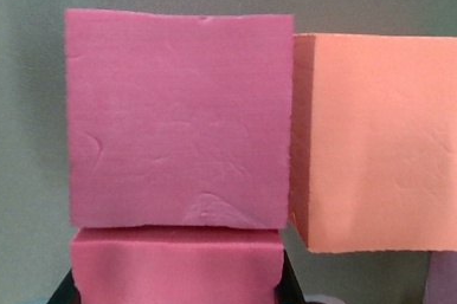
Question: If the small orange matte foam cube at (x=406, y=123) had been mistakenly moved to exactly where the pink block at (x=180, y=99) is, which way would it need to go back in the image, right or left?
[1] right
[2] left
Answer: [1] right

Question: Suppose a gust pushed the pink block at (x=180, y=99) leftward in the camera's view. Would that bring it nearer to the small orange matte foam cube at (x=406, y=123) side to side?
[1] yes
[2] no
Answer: [2] no

